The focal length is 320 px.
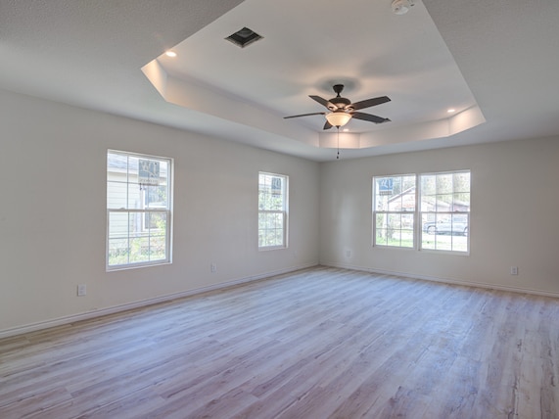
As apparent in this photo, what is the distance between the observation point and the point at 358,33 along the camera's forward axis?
8.52 ft

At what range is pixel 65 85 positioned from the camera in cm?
306

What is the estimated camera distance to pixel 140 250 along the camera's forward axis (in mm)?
4293

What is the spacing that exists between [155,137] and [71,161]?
1.08 m

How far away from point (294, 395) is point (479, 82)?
310 centimetres

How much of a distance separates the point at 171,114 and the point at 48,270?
2211mm

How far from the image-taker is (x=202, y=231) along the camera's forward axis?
495 centimetres

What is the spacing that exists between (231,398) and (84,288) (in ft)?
8.15

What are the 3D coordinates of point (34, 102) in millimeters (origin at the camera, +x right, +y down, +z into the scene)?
(-2549, -1118, 3334)

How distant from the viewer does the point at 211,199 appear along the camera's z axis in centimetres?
508

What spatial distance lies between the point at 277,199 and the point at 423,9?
4505mm

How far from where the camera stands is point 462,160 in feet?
18.3

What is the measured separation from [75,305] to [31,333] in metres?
0.45

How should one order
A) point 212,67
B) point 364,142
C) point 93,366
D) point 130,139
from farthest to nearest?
1. point 364,142
2. point 130,139
3. point 212,67
4. point 93,366

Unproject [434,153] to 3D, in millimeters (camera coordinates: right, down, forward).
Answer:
(2870, -1044, 5867)

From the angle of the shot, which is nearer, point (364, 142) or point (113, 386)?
point (113, 386)

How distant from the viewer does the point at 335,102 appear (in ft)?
11.3

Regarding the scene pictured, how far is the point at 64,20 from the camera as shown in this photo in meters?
2.02

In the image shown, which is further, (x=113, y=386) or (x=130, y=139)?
(x=130, y=139)

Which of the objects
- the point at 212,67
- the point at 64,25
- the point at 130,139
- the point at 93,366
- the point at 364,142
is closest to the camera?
the point at 64,25

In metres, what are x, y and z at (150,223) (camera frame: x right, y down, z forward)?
(-1.78, 0.20, 4.39)

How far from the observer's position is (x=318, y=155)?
654 centimetres

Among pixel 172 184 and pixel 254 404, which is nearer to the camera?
pixel 254 404
